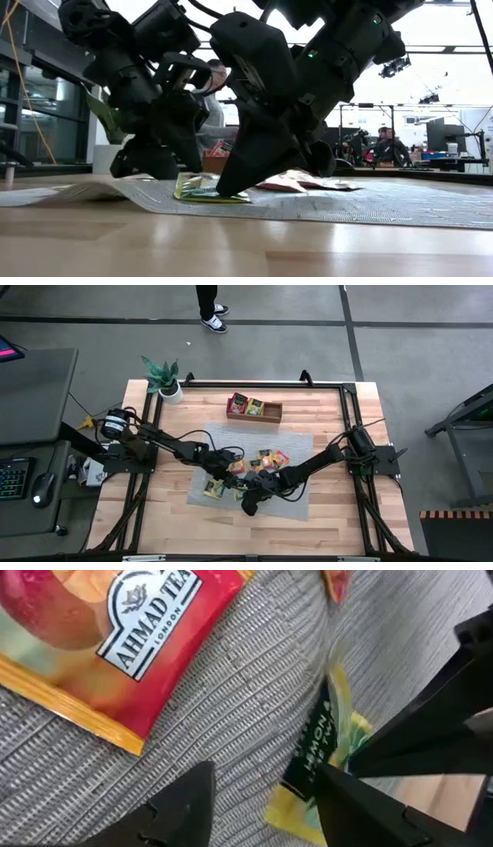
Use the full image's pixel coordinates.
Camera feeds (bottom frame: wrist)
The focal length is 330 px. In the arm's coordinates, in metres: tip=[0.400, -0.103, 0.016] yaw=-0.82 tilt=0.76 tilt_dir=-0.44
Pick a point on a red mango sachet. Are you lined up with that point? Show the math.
Red mango sachet: at (86, 611)
Where the gripper would land if lowered vertically: (254, 775)
Error right in the image ≈ -0.055 m
Error up in the image ≈ 0.046 m
Image right, in the arm's axes = (cos(yaw), sin(yaw)) = (cos(-0.82), sin(-0.82)) = (0.682, -0.731)
Image up, in the arm's axes = (-sin(yaw), cos(yaw)) = (0.731, 0.682)
Move = error right × image right + error up × image up = -0.055 × (0.682, -0.731) + 0.046 × (0.731, 0.682) = (-0.004, 0.072) m
New position = tip + move = (0.400, -0.103) + (-0.004, 0.072) = (0.396, -0.031) m
Distance to move = √((-0.004)² + 0.072²) = 0.072 m
Lined up (within 0.02 m)? 0.072 ≥ 0.02, so no
